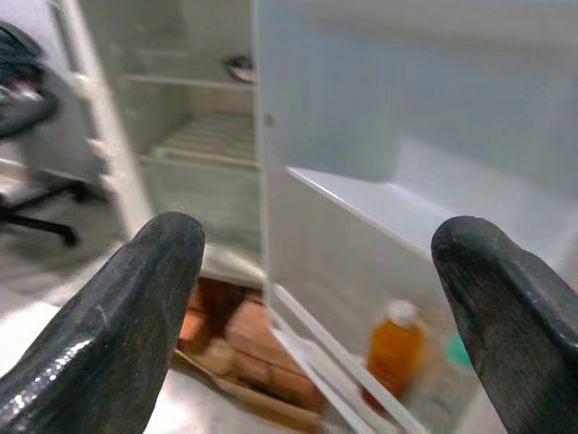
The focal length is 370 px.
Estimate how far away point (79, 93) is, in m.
0.661
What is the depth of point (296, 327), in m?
0.550
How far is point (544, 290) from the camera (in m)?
0.065
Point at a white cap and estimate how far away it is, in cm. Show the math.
Pixel: (402, 312)
Opposite edges: (387, 306), (416, 320)
Size in the image = sqrt((416 - 387)^2 + (320 - 306)^2) = 32 px
Physical size: about 3.7 cm
Depth = focal length * physical size / size in the image = 370 * 3.7 / 32 = 42.8 cm
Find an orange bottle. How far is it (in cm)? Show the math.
Pixel: (396, 344)
Opposite edges: (371, 340), (419, 355)
Size in the image = sqrt((419 - 371)^2 + (355 - 340)^2) = 50 px
Physical size: about 5.9 cm
Depth = focal length * physical size / size in the image = 370 * 5.9 / 50 = 43.7 cm
